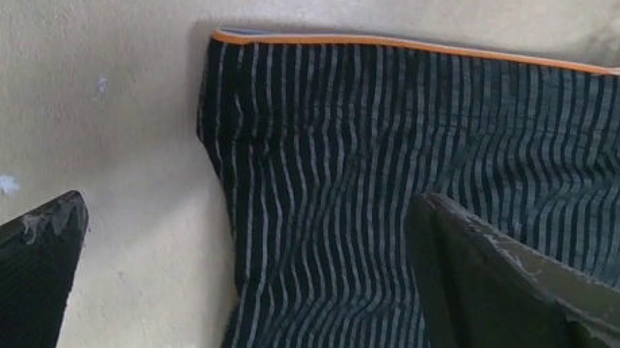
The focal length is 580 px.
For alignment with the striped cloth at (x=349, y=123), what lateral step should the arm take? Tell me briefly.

Estimate: 2.8 centimeters to the right.

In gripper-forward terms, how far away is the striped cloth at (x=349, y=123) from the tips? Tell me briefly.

Roughly 4.4 centimeters ahead of the tips.

